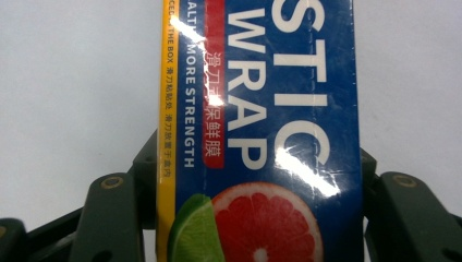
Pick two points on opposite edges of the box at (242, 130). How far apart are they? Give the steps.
True size ≈ 5.0 cm
Edges: (158, 130), (357, 130)
Size in pixels = 357 - 158 = 199 px
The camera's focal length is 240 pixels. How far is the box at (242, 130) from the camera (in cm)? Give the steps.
Depth = focal length * true size / size in pixels = 240 * 5.0 / 199 = 6.0 cm
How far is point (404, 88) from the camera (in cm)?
11.5
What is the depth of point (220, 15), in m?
0.06
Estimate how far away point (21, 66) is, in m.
0.12
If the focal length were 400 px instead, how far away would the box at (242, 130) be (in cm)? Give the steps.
Depth = focal length * true size / size in pixels = 400 * 5.0 / 199 = 10.1 cm
